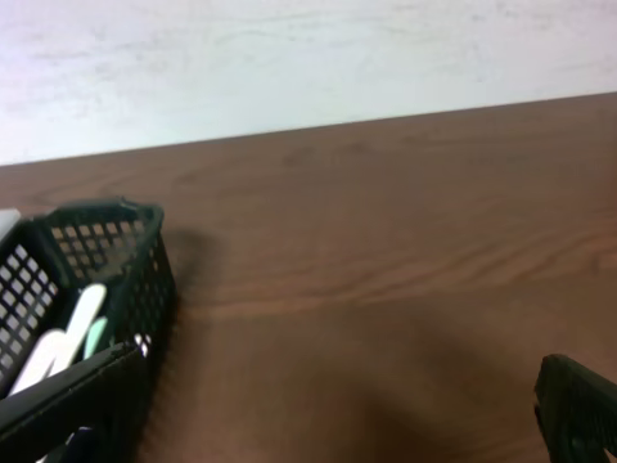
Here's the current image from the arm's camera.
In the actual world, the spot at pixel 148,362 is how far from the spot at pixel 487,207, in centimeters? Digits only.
35.5
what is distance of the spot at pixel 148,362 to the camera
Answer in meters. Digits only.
0.325
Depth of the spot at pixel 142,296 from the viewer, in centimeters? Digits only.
31.6
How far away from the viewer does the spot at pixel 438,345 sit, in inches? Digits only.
12.4
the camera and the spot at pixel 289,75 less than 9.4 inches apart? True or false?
false
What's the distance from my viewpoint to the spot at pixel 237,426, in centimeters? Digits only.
28.8
